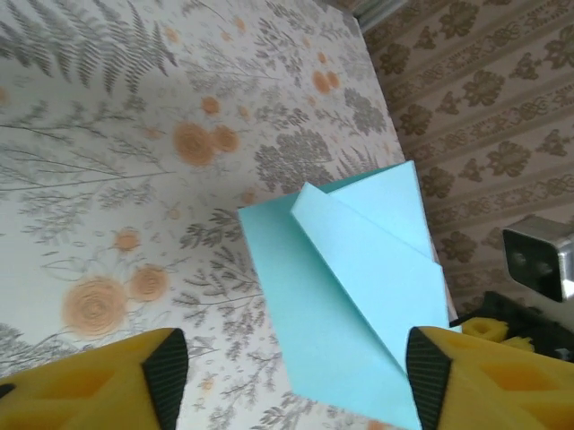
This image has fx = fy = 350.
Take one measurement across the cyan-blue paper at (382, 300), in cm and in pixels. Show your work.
Real size ≈ 9.4 cm
Endpoints: (275, 329), (443, 285)
Size in the image = √((443 - 275)² + (329 - 285)²) = 174 px
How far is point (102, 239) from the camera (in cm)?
26.4
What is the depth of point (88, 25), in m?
0.300
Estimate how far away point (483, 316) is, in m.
0.235
